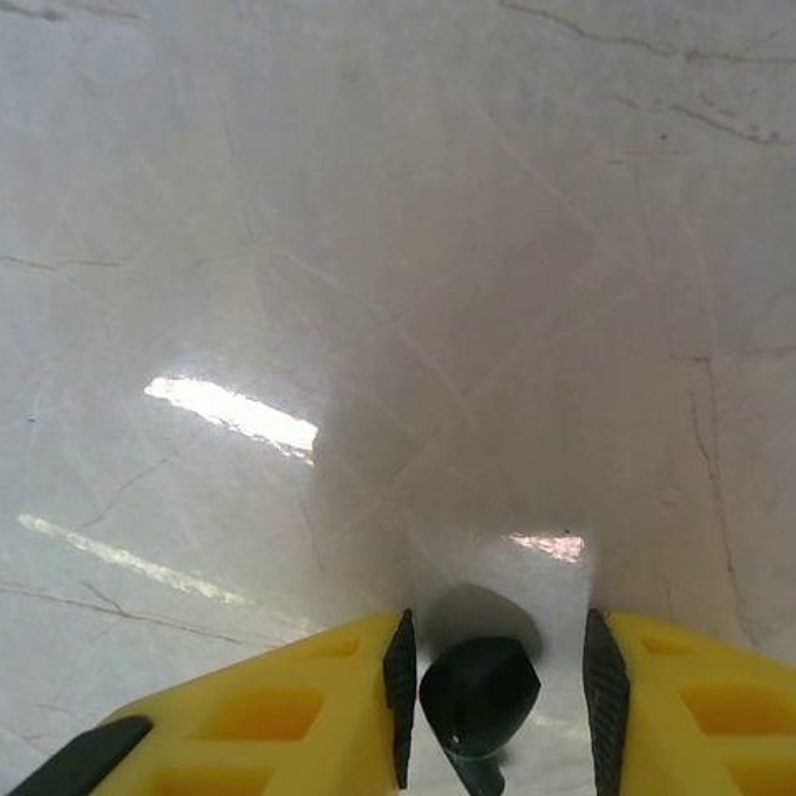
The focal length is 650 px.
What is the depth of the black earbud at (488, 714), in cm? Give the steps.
Physical span ≈ 1.5 cm
Endpoints: (437, 738), (538, 693)
Apparent span = √((538 - 437)² + (738 - 693)²) = 111 px
Distance from the camera = focal length × physical span / apparent span = 650 × 1.5 / 111 = 8.8 cm
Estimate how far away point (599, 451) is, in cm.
8.0
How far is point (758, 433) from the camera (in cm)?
7.7
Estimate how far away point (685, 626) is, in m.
0.089
